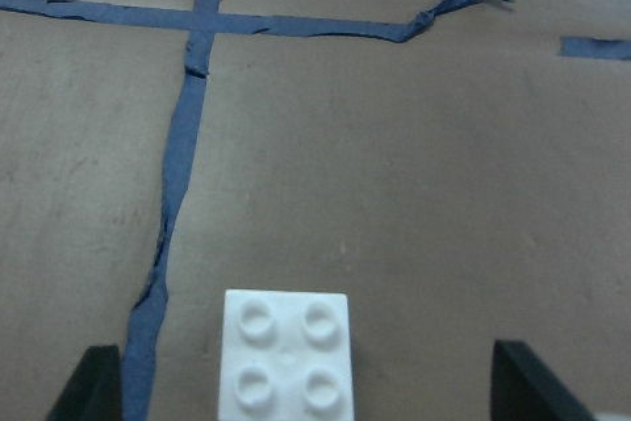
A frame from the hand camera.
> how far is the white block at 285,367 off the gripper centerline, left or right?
0.005 metres left
